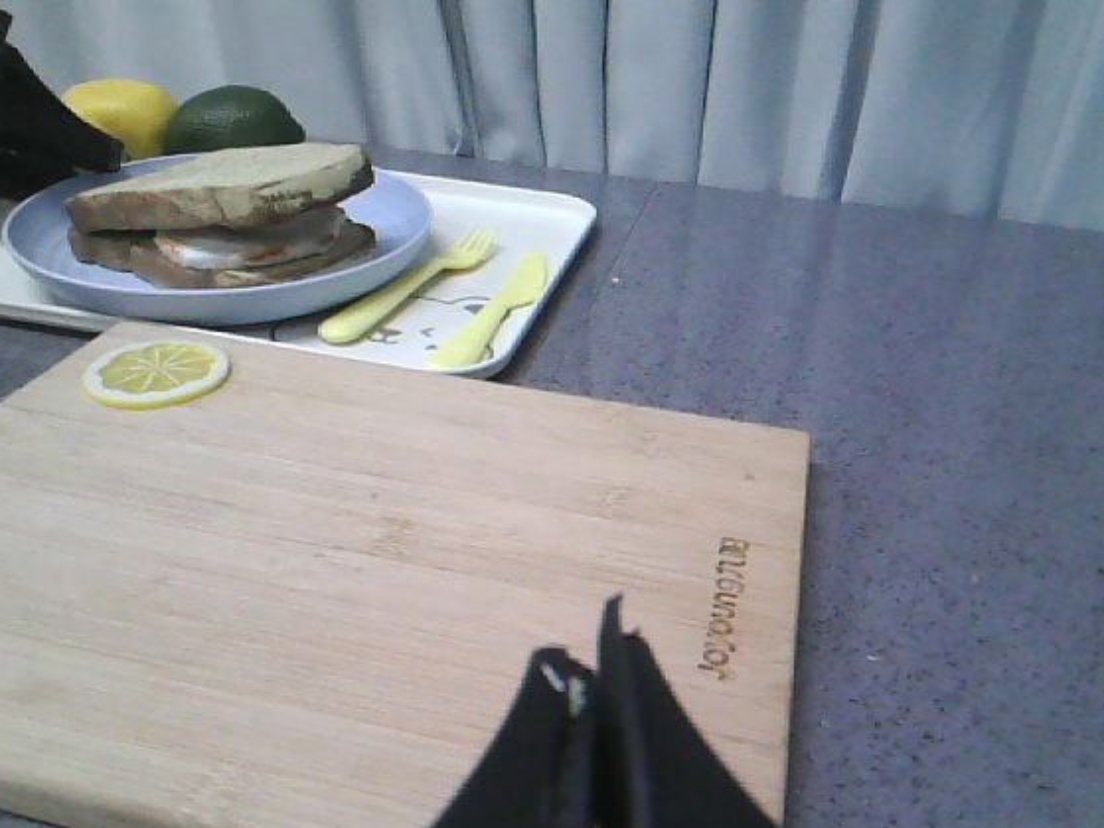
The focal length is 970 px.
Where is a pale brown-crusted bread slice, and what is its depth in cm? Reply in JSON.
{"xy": [271, 182], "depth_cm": 48.4}
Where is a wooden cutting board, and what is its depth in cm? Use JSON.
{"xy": [253, 611], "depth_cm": 31.1}
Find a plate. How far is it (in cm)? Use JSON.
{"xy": [390, 206], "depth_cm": 62.4}
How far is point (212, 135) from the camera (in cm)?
63.7
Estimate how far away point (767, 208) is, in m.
0.712
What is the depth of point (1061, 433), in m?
0.460
